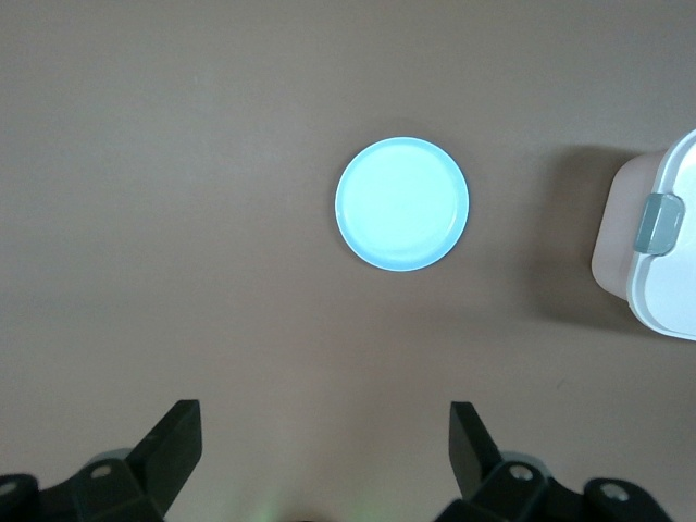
Q: Guess how far the surface at (x=85, y=343) is from the lens.
A. 0.33m B. 0.65m
A: B
Q: How far does the blue plate at pixel (x=402, y=204) lie from the point of view of this shot?
A. 2.73m B. 1.28m C. 5.82m D. 0.60m
A: D
Q: Give the depth of the surface at (x=535, y=182) relative to the camera.
A. 0.33m B. 0.60m C. 1.08m
A: B
Q: Give me the range from the camera to the surface at (x=249, y=385).
A. 1.24m B. 0.66m C. 0.35m D. 0.19m
A: B
